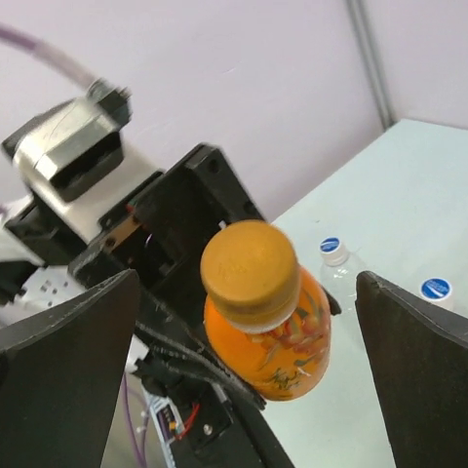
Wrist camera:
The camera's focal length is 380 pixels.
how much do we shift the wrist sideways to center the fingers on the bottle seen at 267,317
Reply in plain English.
For the fingers to line up with the bottle seen at 267,317, the hand should shift 0.8 centimeters to the right.
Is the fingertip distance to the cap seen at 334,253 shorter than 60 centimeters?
Yes
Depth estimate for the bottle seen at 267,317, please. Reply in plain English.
The image puts the bottle seen at 267,317 at a depth of 14.7 centimeters.
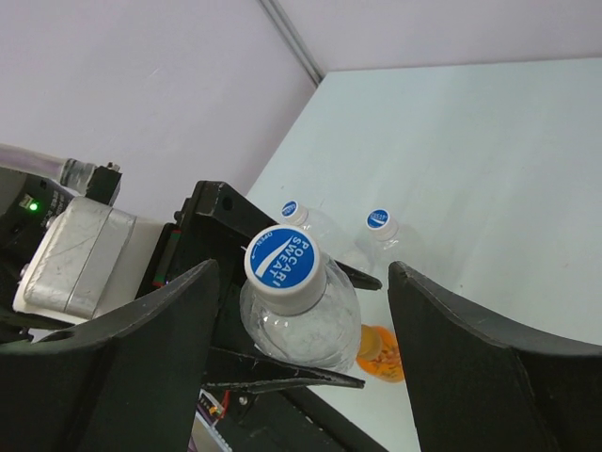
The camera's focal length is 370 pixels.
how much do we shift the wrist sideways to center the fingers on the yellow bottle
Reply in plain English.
For the fingers to line up with the yellow bottle, the hand should shift 9.4 centimeters to the right.
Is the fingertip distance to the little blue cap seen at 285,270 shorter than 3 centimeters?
Yes
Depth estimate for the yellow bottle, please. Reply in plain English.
The image puts the yellow bottle at a depth of 45.7 centimeters.
